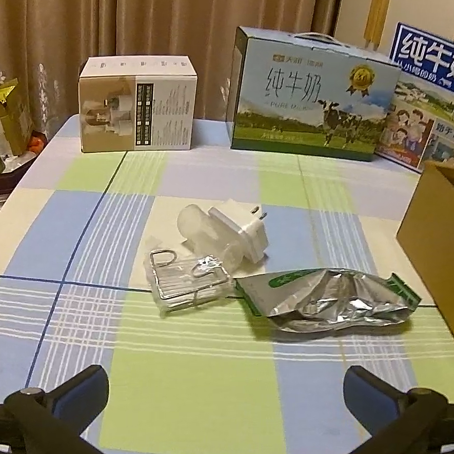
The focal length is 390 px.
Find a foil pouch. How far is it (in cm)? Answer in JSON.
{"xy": [314, 299], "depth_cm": 36.0}
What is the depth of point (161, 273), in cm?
37.8
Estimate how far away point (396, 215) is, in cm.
55.1
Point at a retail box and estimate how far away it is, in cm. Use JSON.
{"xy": [135, 100], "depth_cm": 52.5}
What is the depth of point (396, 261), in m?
0.472
